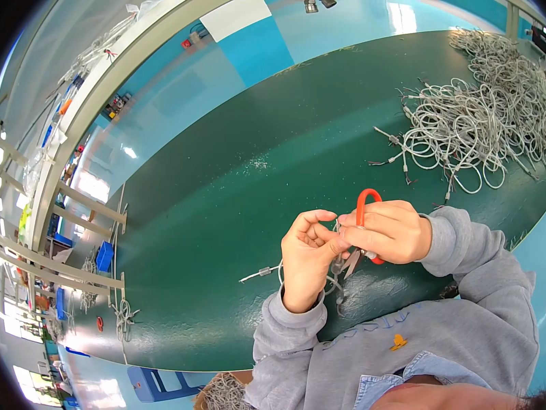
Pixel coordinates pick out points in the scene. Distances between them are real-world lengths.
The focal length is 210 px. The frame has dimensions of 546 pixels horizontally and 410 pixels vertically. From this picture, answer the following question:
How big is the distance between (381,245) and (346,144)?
403mm

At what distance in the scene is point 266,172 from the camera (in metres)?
0.583

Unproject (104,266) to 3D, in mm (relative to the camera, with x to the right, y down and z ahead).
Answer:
(-874, 296, 781)

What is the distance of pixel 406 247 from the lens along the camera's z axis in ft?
0.548

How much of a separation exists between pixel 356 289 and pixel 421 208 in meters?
0.223

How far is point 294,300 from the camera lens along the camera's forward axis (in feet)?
0.792

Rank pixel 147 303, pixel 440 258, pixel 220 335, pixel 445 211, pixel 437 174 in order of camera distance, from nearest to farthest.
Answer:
pixel 440 258, pixel 445 211, pixel 437 174, pixel 220 335, pixel 147 303

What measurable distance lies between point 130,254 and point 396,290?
3.104 ft

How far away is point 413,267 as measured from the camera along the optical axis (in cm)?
33.9

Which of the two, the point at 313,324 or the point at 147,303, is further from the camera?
the point at 147,303

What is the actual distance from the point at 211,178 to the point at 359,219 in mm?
562

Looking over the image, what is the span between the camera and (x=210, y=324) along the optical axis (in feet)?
1.561

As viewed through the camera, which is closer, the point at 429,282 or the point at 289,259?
the point at 289,259

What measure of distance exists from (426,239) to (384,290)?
200mm

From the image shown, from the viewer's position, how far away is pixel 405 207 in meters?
0.187

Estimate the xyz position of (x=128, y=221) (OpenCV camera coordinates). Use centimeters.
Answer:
(-70.1, 7.3, 83.6)

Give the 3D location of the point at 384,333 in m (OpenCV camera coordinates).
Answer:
(0.162, 0.190, 0.236)

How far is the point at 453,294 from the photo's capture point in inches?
10.71

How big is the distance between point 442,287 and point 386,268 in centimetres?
13.4

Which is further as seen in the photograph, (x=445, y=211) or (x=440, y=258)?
(x=445, y=211)

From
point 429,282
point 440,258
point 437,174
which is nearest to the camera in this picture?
point 440,258

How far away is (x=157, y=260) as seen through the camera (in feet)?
2.088

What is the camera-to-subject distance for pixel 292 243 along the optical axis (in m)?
0.252
